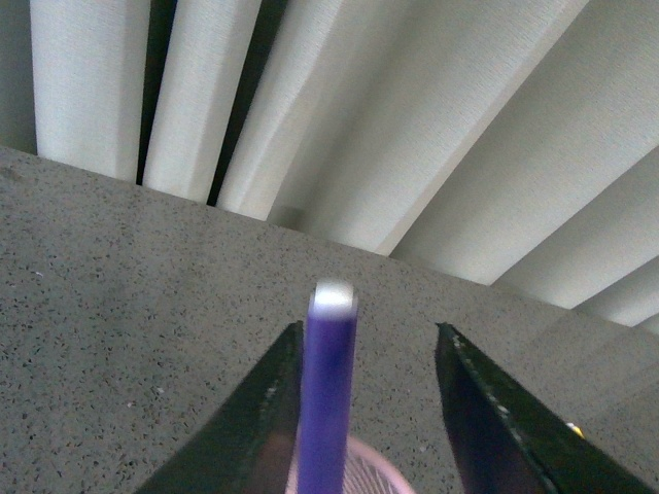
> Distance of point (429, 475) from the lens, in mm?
It's about 258 mm away.
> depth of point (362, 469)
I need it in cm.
Around 13.8 cm.
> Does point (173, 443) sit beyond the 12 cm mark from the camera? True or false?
True.
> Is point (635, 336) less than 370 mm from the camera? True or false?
False.
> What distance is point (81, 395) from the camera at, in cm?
Roughly 20.4 cm.
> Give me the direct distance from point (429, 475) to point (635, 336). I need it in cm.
Close to 44.2 cm.
